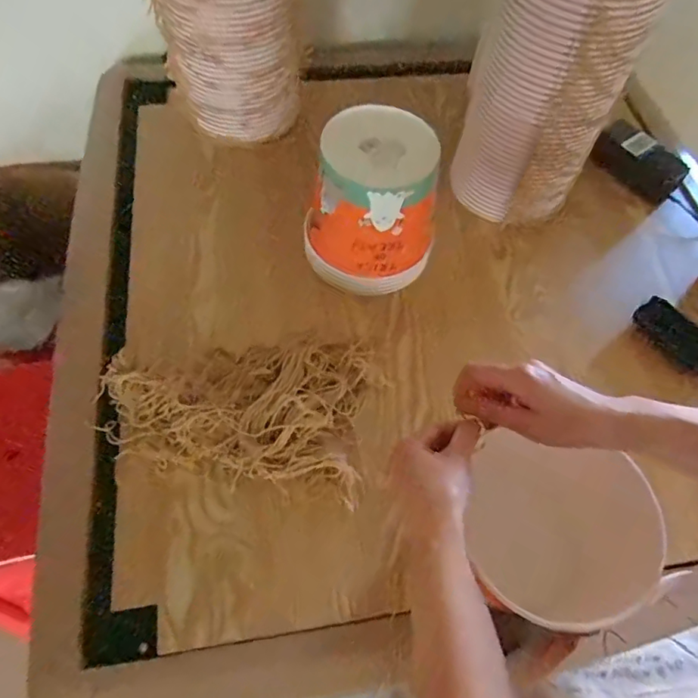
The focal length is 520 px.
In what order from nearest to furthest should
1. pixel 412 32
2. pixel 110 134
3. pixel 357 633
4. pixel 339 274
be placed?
pixel 357 633 → pixel 339 274 → pixel 110 134 → pixel 412 32

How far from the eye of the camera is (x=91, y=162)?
0.830 m

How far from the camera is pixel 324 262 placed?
0.654 metres

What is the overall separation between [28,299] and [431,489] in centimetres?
75.7

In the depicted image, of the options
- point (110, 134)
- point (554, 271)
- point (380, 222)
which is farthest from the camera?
point (110, 134)

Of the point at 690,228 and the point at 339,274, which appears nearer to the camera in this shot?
the point at 339,274

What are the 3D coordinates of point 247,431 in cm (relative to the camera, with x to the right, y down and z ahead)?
(-10.6, 8.6, 54.6)

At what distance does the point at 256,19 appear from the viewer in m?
0.649

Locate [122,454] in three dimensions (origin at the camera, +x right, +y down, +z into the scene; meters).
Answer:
(-0.237, 0.110, 0.545)

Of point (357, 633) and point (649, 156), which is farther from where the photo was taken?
point (649, 156)

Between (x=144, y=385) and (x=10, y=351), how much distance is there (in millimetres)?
461

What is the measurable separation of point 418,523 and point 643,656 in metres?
0.263

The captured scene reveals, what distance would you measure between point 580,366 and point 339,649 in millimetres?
430

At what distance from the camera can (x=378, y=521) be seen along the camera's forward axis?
53.7 centimetres

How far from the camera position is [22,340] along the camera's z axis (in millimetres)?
855

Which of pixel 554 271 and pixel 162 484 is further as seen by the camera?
pixel 554 271

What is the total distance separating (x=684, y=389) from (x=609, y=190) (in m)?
0.309

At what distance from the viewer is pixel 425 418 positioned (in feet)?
2.000

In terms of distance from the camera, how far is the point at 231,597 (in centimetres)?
49.8

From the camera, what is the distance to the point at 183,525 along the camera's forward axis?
52.5 cm

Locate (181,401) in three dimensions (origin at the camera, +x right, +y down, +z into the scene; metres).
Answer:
(-0.175, 0.055, 0.548)

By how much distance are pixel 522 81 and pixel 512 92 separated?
0.067 feet

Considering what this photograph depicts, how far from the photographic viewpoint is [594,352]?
662mm
